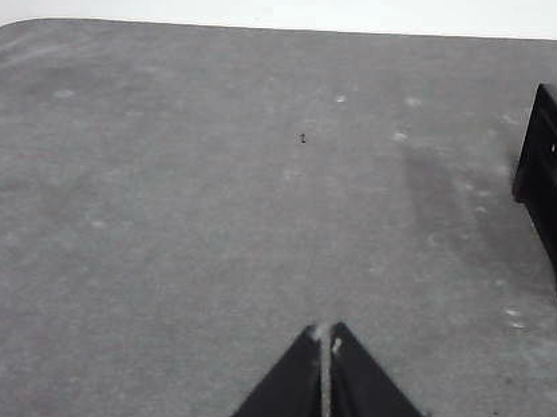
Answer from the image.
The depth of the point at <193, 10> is 27.9 in.
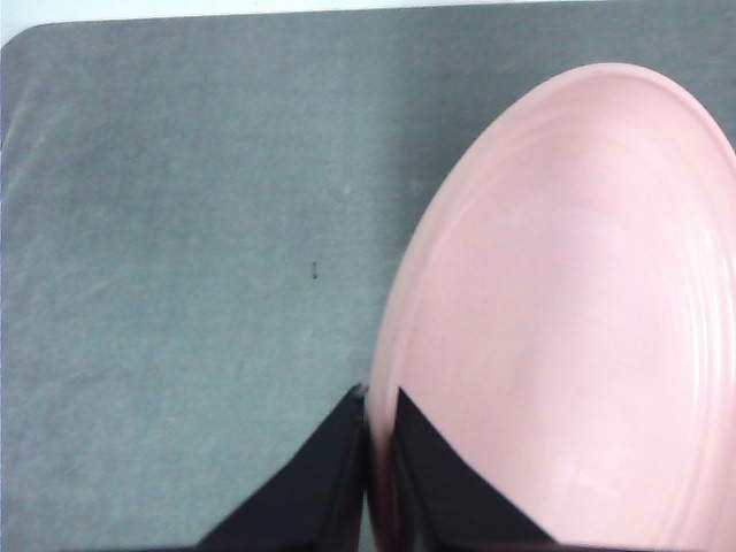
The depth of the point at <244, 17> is 21.7 in.
